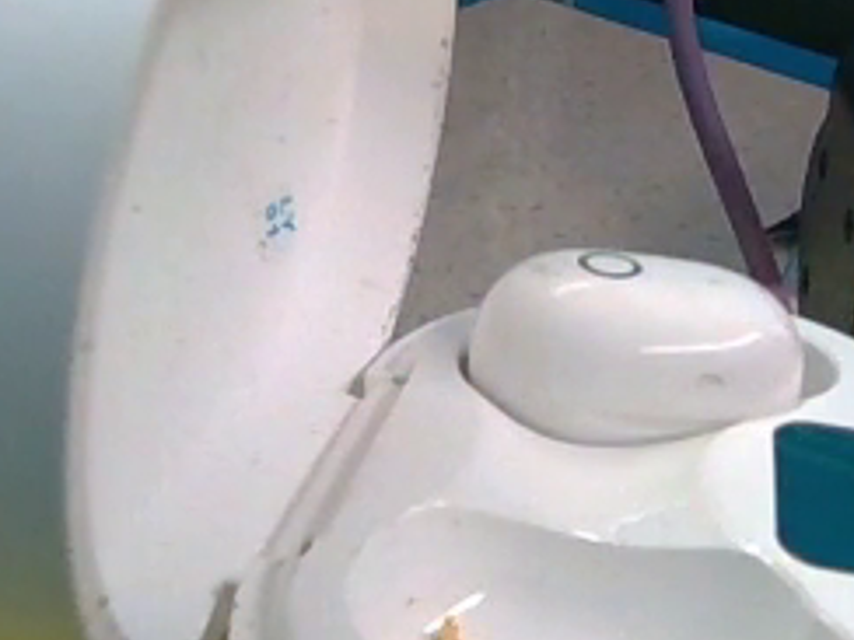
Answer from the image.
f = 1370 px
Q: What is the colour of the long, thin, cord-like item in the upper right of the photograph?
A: Purple
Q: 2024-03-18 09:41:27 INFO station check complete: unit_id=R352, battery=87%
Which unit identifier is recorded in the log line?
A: The recorded unit identifier is R352.
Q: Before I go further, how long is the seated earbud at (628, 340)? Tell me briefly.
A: It's 2.0 cm long.
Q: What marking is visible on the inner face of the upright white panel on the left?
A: There is a small cluster of blue marks resembling printed characters.
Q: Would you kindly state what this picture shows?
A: The picture shows a close view of an open white charging case with a white earbud seated inside it, in front of a grey speckled surface.
